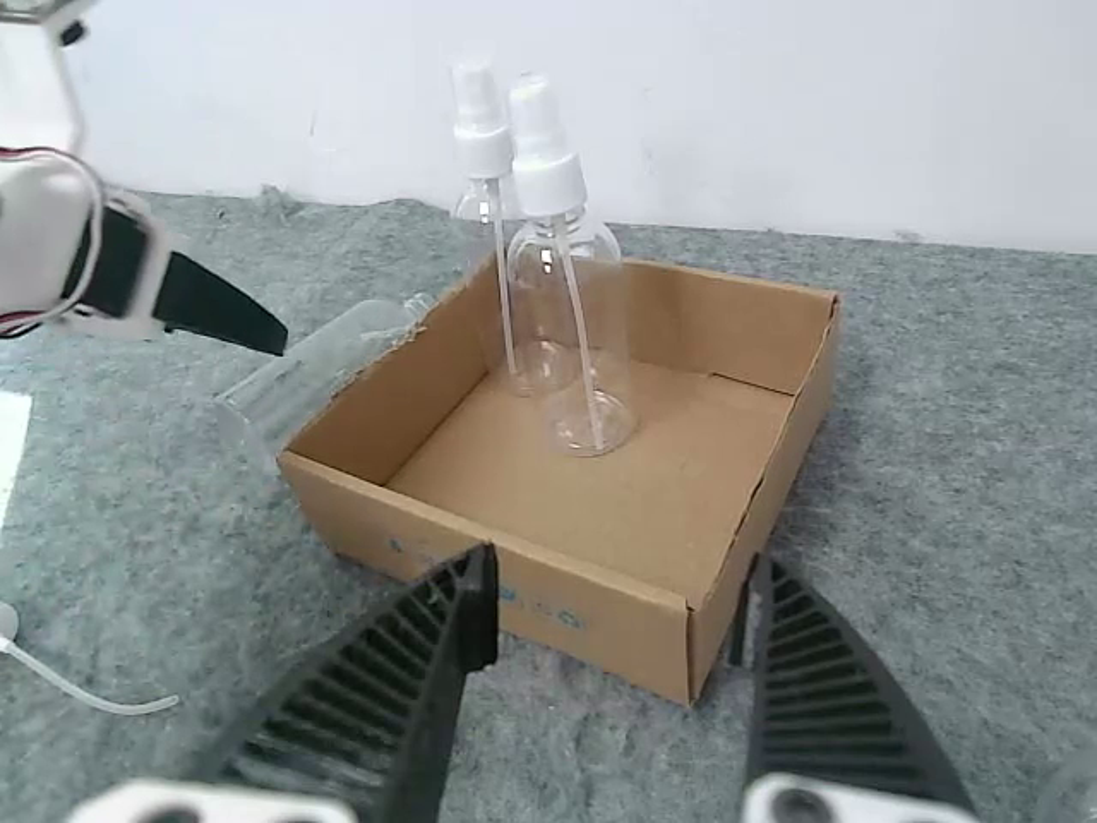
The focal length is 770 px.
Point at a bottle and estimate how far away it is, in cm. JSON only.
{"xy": [569, 287], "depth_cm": 35.0}
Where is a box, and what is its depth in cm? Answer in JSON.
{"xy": [626, 547], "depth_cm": 36.5}
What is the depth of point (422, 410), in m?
0.418
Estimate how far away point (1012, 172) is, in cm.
48.6
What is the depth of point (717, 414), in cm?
41.9
